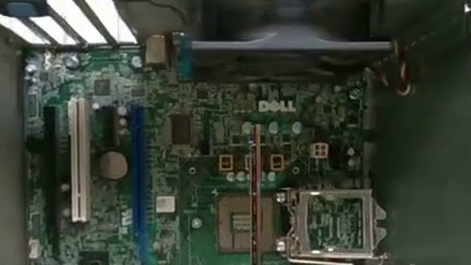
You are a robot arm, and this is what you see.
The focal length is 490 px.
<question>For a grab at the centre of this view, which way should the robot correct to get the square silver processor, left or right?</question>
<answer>Right.</answer>
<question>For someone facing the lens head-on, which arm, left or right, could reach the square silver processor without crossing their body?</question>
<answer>Left.</answer>
